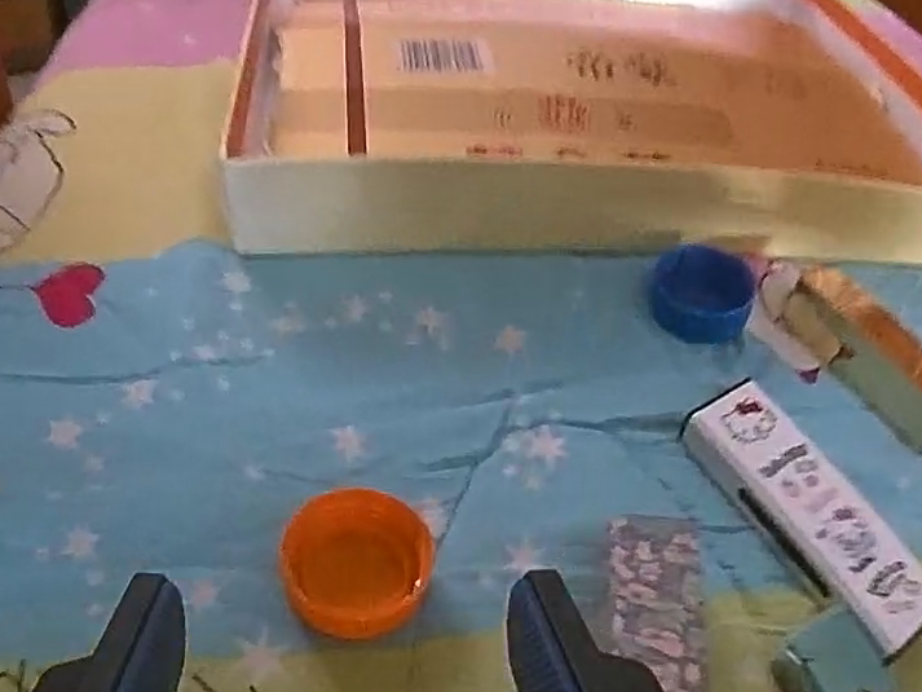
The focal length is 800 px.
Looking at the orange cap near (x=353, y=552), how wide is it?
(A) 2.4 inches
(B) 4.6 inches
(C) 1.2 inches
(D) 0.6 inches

(C)

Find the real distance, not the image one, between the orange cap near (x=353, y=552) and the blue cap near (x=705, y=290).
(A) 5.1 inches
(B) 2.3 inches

(A)

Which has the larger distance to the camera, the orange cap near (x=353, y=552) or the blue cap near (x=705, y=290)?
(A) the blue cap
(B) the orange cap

(A)

